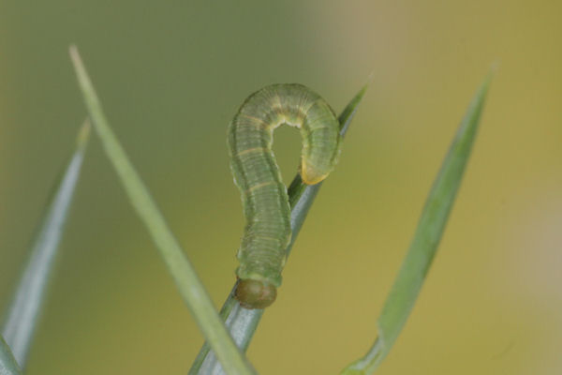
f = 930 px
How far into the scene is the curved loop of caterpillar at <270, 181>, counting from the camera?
Approximately 4.2 centimetres.
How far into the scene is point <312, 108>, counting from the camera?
Approximately 4.4 centimetres.
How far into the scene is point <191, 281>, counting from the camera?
Approximately 2.6 centimetres.
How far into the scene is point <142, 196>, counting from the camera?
Approximately 2.6 centimetres.
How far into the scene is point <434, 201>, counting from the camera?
Approximately 2.7 centimetres.
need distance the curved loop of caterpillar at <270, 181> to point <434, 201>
About 1.6 centimetres, straight-line.
